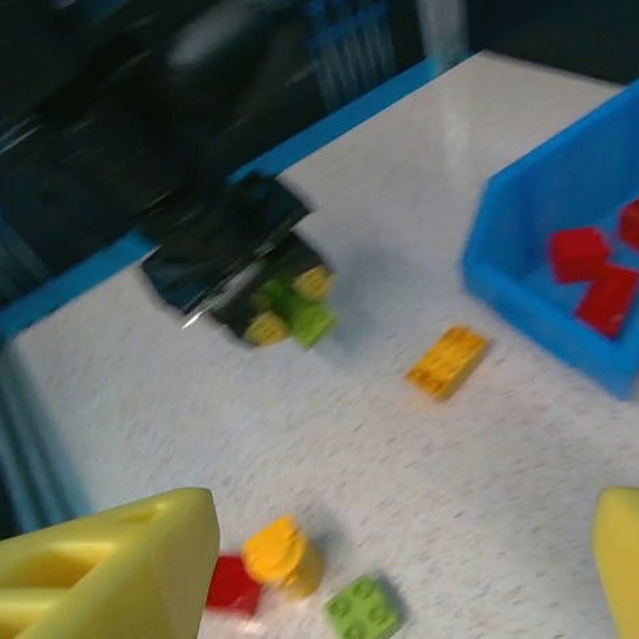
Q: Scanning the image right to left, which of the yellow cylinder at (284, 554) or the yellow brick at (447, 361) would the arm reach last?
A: The yellow cylinder.
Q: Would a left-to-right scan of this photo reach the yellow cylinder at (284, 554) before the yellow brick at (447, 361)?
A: Yes.
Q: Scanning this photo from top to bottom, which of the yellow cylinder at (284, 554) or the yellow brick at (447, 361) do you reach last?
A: The yellow cylinder.
